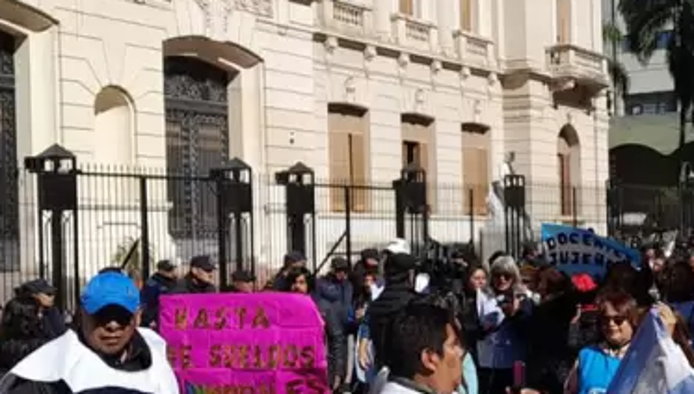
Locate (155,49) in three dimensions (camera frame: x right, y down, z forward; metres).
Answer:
(-3.29, -2.59, 22.04)

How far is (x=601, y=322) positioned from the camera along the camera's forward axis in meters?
5.24

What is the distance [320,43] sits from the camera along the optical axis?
27911mm

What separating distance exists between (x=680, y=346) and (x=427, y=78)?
87.2ft

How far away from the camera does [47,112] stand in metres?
20.7

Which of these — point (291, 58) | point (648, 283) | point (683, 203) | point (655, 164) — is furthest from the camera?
point (655, 164)

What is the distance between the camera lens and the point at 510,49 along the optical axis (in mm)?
34490

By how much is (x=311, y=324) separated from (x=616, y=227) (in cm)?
2084

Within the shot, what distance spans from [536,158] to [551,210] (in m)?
1.58

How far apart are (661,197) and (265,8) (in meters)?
11.4

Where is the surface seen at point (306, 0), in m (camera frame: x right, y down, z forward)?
(-0.81, -4.12, 25.87)

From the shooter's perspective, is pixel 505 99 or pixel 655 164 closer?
pixel 505 99

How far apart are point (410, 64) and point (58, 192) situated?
1616 centimetres

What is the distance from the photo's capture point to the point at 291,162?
25.4 m

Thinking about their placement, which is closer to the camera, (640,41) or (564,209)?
(564,209)

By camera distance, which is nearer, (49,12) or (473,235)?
(49,12)

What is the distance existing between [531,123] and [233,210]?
54.9ft

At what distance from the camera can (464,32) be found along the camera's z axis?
108 ft

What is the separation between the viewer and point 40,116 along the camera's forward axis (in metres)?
20.6

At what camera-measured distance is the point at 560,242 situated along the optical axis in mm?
10928

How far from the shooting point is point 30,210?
1974cm

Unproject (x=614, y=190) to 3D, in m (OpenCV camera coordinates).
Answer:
(5.67, -0.15, 25.04)

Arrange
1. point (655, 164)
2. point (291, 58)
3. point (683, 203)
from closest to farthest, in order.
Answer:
point (291, 58)
point (683, 203)
point (655, 164)
